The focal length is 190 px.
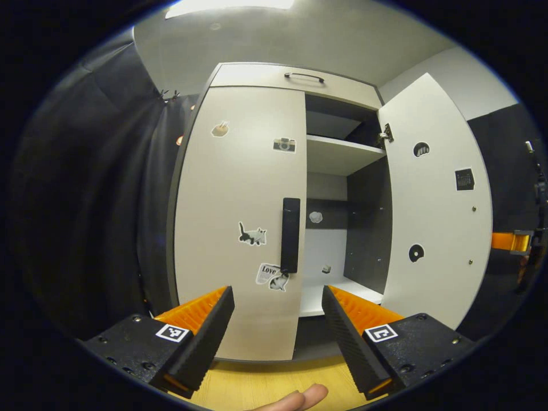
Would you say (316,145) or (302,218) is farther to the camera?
(316,145)

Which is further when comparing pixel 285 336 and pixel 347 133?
pixel 347 133

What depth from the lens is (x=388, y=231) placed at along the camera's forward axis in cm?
39.5

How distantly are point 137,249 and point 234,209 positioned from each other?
0.717 metres

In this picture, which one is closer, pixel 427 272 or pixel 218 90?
pixel 427 272

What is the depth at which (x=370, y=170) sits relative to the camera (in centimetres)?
50.0

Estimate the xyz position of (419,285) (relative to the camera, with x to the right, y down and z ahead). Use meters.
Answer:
(0.286, 0.177, 0.240)

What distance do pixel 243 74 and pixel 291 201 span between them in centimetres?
42.4

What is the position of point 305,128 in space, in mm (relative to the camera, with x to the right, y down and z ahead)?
(66, -189, 359)

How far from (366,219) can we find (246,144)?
0.432 meters

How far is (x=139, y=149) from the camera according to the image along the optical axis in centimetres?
64.0

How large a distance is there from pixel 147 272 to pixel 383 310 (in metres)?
0.939

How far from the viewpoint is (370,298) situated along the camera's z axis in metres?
0.374

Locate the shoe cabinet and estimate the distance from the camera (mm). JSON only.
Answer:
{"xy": [256, 80], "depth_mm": 371}

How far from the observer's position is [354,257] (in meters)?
0.578

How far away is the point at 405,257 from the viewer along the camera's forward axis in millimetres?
306

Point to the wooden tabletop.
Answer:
(261,385)

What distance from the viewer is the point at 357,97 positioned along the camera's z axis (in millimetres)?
396

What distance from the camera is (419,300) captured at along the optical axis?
225 millimetres
